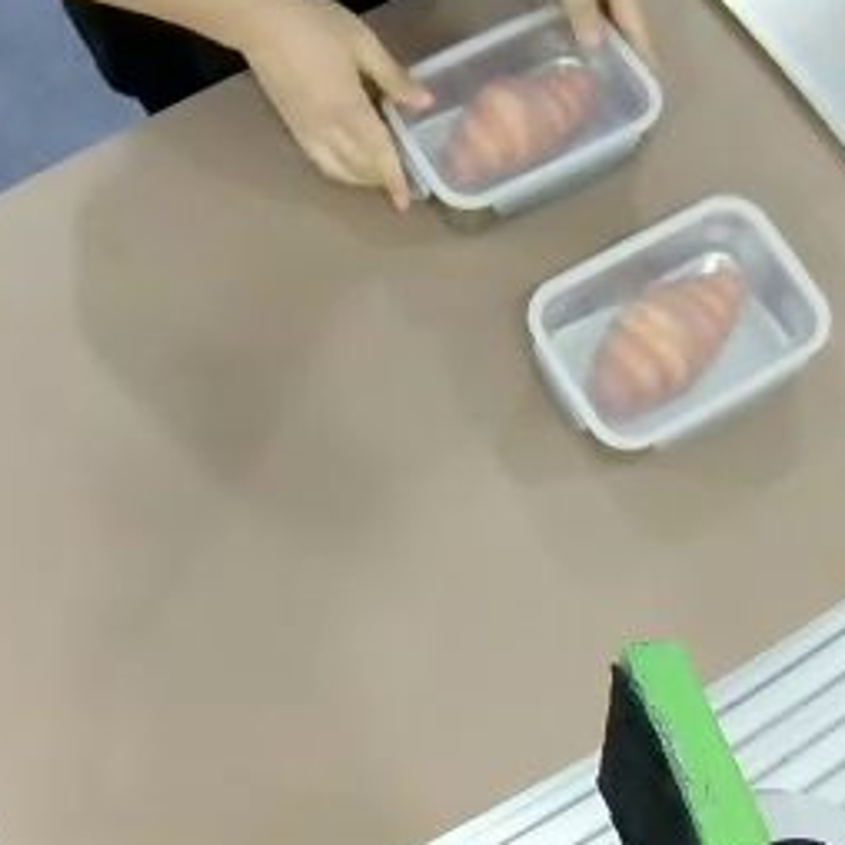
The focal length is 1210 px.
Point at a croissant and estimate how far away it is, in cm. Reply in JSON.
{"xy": [517, 124], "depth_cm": 87.8}
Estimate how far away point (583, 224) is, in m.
0.882
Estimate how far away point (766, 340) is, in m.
0.820
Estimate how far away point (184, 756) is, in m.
0.774
